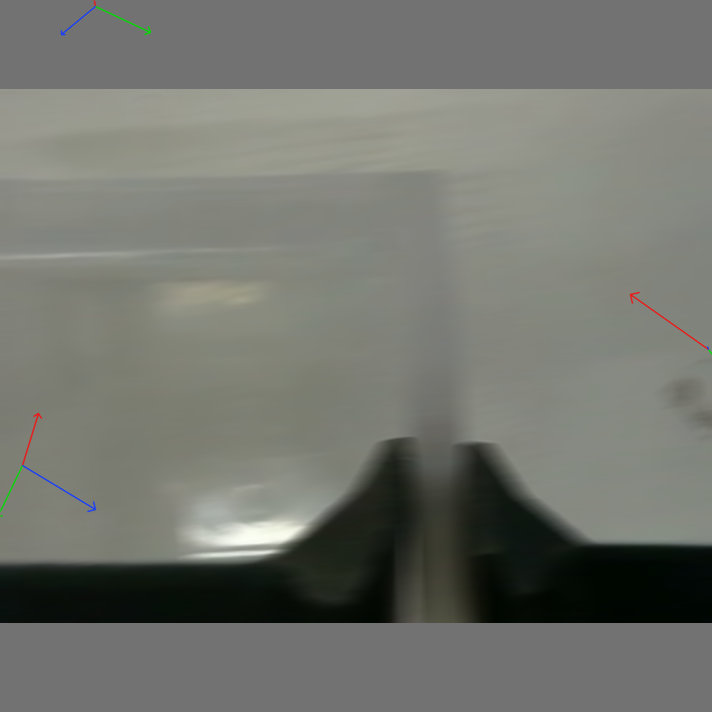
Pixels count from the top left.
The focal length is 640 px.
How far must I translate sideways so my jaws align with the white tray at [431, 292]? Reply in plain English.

About 0.004 m to the left.

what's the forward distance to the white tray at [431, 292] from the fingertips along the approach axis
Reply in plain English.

0.064 m or so.

